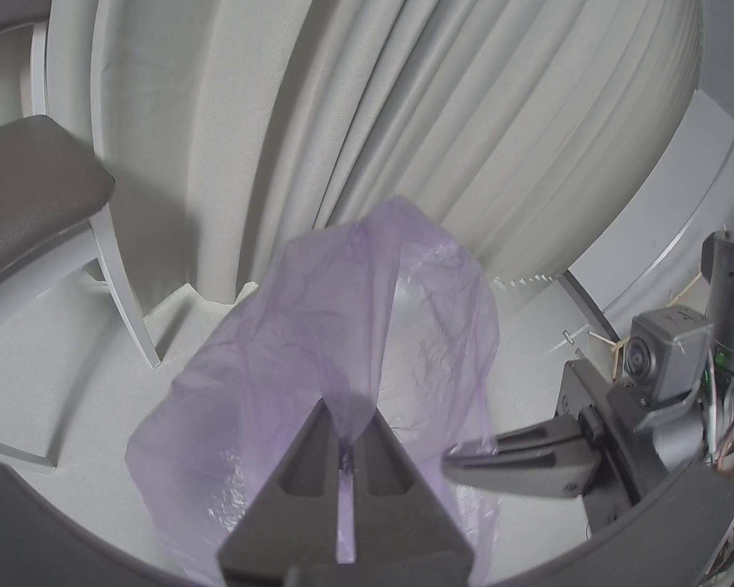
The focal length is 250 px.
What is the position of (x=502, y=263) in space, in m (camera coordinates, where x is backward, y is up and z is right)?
(-1.160, 0.136, 0.665)

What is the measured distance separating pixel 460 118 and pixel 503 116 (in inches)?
6.61

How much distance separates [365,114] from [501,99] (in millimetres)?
412

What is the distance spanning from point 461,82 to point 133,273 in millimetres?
764

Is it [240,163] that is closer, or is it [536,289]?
[240,163]

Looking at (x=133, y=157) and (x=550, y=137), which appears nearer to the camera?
(x=133, y=157)

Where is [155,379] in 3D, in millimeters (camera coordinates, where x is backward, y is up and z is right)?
(-418, -199, -444)

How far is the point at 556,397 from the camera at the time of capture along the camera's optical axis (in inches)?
39.84

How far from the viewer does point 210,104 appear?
26.8cm

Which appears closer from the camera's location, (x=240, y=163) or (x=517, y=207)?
(x=240, y=163)

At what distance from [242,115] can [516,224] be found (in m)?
0.97

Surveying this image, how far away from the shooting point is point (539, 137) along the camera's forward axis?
0.55 m

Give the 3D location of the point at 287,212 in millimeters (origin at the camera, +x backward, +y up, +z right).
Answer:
(-433, 149, -147)

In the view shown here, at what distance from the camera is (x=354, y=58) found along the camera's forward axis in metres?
0.24

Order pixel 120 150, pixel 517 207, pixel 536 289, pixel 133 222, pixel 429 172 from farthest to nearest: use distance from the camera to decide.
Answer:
pixel 536 289
pixel 517 207
pixel 429 172
pixel 133 222
pixel 120 150

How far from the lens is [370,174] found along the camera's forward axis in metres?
0.42

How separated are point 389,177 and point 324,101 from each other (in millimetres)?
290

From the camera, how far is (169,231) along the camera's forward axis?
397mm

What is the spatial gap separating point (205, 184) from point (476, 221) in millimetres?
730

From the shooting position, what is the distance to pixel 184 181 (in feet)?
1.16

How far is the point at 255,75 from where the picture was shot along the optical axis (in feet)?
0.78

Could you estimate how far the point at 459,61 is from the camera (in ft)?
1.20

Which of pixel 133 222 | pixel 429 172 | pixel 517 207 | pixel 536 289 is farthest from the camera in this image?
pixel 536 289
